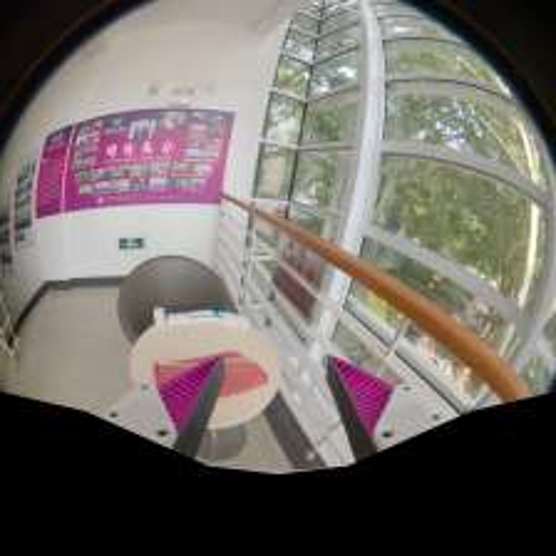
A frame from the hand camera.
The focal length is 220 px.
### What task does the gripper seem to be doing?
It seems to be getting ready to handle the reddish cloth on the round table.

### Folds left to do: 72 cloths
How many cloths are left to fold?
There are 72 cloths left to fold.

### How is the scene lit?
Bright daylight comes in through the tall windows.

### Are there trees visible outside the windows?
Yes, there are.

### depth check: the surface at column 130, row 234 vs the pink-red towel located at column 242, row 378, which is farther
The surface at column 130, row 234.

